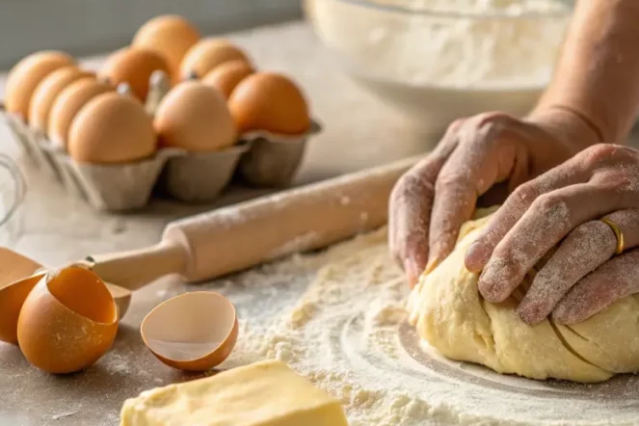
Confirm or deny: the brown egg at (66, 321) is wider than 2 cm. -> yes
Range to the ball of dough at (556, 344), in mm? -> 854 mm
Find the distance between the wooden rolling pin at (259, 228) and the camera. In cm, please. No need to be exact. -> 96 cm
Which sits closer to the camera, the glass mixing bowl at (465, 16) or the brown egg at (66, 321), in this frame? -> the brown egg
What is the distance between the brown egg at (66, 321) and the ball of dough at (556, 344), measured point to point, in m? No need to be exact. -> 0.23 m
